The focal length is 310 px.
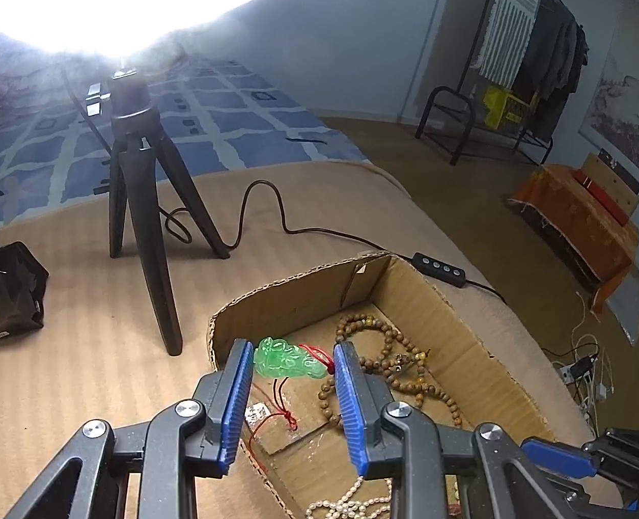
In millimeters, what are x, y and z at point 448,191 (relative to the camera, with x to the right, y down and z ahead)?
(598, -315, 1341)

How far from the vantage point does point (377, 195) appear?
1.520 feet

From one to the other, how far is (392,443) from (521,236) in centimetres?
149.2

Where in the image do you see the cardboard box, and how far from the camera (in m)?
[453,316], 0.230 m

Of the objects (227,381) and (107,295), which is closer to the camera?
(227,381)

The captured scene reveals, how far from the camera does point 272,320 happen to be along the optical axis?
22.5cm

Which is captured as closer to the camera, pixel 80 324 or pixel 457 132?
pixel 80 324

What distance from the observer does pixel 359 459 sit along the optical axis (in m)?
0.067

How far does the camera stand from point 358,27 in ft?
4.413

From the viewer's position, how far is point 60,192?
1.098 feet

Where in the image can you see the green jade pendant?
(288,359)

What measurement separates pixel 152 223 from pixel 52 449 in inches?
7.36

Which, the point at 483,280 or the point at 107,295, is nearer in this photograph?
the point at 107,295

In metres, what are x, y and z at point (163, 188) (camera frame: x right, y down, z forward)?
(-0.201, -0.095, 0.364)

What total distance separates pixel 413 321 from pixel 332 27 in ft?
5.352

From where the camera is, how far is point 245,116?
63.3 cm

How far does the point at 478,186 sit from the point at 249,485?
168.7 cm

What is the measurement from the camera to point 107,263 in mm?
263

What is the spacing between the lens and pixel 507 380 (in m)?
0.197
